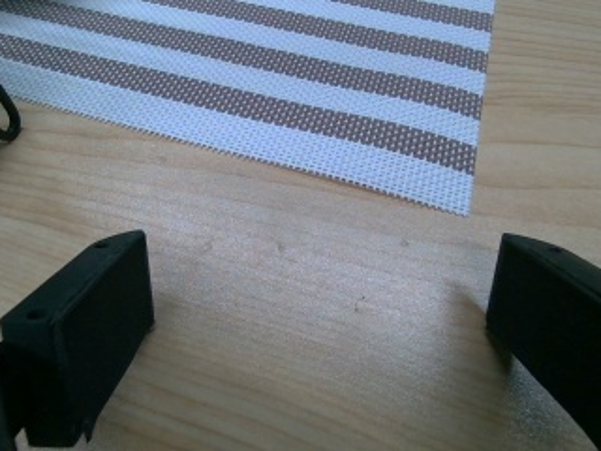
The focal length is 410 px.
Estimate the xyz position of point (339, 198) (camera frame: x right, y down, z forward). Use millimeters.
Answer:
(11, -8, 118)

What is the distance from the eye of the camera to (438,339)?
0.326 feet

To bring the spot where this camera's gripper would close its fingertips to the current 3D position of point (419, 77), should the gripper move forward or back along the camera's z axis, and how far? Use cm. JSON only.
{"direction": "forward", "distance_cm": 2.9}

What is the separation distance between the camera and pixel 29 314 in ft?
0.19

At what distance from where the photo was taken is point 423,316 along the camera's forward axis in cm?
10.2

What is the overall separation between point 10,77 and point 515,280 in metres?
0.17

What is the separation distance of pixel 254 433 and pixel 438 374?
1.73 inches

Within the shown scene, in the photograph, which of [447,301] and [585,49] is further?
[585,49]

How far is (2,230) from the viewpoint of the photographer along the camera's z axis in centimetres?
10.9

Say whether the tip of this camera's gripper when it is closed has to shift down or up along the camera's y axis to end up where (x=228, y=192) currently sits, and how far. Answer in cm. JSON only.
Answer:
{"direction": "up", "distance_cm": 1.8}

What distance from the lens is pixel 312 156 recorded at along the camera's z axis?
0.406ft

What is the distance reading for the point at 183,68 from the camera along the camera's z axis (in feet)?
0.46

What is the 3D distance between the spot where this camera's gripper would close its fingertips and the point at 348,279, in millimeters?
12

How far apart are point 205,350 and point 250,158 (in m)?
0.06

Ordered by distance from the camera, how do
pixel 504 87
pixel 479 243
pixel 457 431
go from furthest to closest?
pixel 504 87 > pixel 479 243 > pixel 457 431

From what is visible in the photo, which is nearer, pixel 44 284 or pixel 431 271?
pixel 44 284

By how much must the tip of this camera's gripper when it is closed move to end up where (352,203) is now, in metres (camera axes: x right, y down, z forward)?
(0.011, -0.015, 0.004)

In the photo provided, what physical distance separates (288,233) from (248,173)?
0.02m

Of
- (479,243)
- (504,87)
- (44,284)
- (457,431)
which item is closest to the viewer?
(44,284)

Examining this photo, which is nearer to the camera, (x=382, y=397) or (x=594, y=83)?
(x=382, y=397)

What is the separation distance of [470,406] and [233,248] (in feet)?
0.22

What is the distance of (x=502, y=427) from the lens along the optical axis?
9.1 centimetres

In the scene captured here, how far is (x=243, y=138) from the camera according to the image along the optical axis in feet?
0.41

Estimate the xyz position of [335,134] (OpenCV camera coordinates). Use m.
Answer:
(0.011, -0.028, 0.128)

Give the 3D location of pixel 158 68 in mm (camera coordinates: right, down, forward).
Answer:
(-50, -55, 140)

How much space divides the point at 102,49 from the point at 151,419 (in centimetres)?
12.7

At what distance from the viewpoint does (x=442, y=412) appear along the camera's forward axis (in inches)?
3.60
